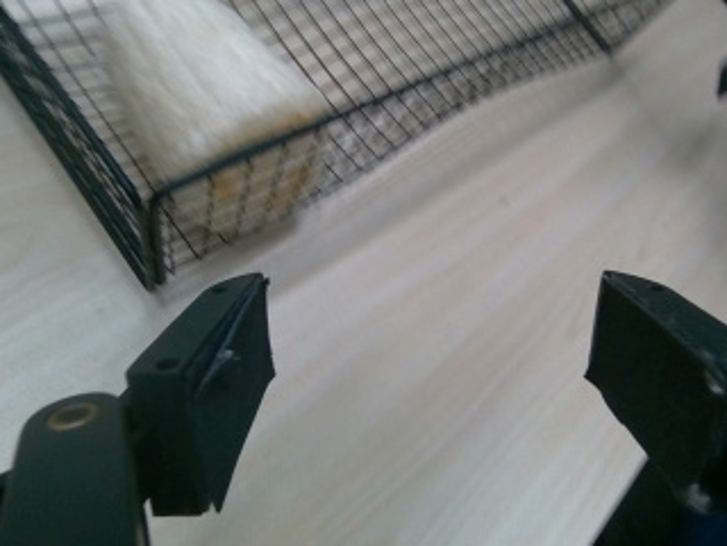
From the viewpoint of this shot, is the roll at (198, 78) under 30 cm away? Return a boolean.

true

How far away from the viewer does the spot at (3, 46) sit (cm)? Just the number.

20.7

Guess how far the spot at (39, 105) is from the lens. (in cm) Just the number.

20.4

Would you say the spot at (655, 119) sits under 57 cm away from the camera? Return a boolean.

true

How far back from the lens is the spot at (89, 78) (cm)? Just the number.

22.1

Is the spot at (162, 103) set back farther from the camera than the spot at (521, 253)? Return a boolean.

false

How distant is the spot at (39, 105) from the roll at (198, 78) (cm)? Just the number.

8.7

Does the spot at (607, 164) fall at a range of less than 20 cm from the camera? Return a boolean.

false

